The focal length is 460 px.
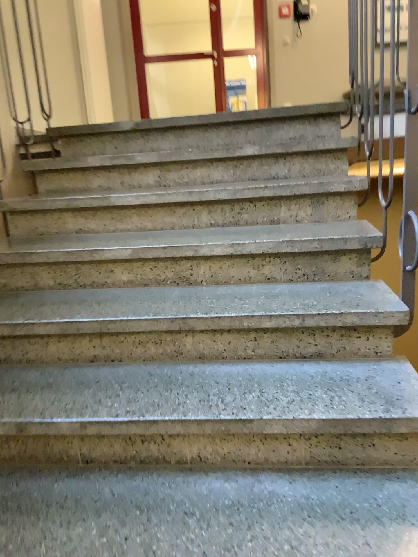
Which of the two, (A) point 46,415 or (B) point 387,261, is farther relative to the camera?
(B) point 387,261

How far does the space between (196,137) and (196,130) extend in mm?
55

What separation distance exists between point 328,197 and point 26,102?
7.40 ft

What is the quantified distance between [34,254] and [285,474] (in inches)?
48.0

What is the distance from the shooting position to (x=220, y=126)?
2434mm

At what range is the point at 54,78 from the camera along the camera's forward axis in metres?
4.19

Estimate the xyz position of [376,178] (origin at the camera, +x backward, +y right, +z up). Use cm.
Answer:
(-163, 59, 33)

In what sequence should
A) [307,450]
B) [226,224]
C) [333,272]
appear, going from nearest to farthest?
[307,450], [333,272], [226,224]

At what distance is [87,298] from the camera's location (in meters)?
1.67

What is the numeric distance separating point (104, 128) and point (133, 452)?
1901mm

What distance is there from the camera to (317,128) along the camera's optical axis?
90.7 inches

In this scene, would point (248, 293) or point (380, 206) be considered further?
point (380, 206)

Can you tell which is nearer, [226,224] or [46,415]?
[46,415]

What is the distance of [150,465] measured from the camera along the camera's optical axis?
1.26 meters

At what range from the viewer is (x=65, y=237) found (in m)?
1.97

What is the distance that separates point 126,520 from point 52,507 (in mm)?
203

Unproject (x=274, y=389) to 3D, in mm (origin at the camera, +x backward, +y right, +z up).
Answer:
(-1268, 181, -320)

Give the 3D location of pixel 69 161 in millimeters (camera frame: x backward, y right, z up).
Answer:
(-2389, -712, 573)

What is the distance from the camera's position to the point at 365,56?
75.5 inches

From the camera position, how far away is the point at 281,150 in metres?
2.14

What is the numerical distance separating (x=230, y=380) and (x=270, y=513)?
14.7 inches

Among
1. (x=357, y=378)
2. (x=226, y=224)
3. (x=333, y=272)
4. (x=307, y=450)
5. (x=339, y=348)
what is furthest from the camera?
(x=226, y=224)

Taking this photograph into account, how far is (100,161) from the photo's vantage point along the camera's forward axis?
2.34 metres
